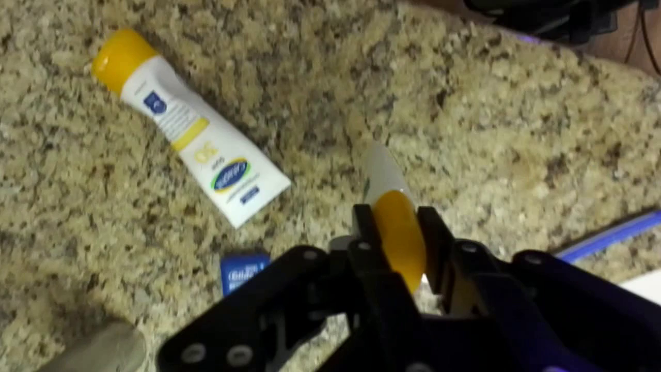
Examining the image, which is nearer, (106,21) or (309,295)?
(309,295)

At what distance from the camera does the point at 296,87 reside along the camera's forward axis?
12.08 inches

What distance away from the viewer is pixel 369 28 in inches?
11.69

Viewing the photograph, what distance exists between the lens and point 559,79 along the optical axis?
290 mm

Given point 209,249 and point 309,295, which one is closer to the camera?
point 309,295

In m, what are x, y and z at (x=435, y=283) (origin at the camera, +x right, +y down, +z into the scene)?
(0.042, 0.038, 0.149)

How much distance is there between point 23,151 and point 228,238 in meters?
0.195

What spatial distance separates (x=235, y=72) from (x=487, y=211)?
0.765 ft

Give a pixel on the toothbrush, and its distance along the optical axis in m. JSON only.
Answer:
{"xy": [614, 234], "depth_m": 0.294}

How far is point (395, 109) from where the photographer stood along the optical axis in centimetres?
30.2

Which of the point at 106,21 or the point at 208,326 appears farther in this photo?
the point at 106,21

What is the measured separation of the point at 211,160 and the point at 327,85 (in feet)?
0.357

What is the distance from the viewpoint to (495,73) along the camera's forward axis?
0.293 metres

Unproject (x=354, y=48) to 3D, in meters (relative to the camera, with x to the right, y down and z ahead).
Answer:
(0.019, -0.110, 0.300)

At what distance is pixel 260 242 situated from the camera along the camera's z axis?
322 mm

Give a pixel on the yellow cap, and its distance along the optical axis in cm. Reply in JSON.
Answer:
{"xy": [399, 246], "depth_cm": 14.7}

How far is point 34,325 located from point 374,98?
366 millimetres

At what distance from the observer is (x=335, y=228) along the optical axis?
31.6cm

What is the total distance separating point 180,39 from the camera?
0.310 m
